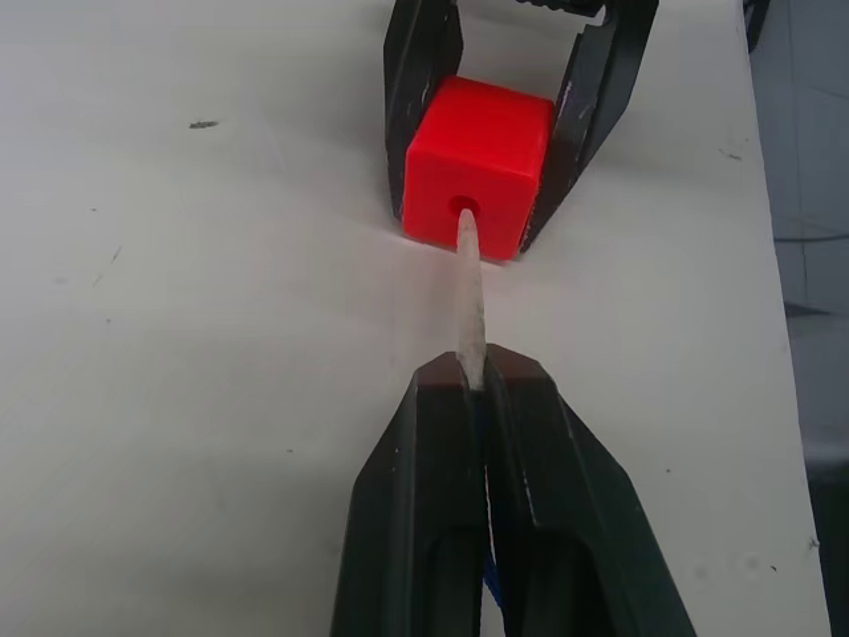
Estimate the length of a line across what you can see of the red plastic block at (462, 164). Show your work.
Real size ≈ 3.0 cm
Opposite edges: (408, 150), (539, 184)
Apparent size = √((539 − 408)² + (184 − 150)²) = 135 px
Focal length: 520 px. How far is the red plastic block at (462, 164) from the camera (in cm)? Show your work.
Depth = focal length × real size / apparent size = 520 × 3.0 / 135 = 11.6 cm
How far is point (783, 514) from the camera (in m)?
0.114
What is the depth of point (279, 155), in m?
0.152
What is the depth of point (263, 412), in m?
0.116
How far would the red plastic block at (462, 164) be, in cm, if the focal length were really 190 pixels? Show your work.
Depth = focal length × real size / apparent size = 190 × 3.0 / 135 = 4.2 cm
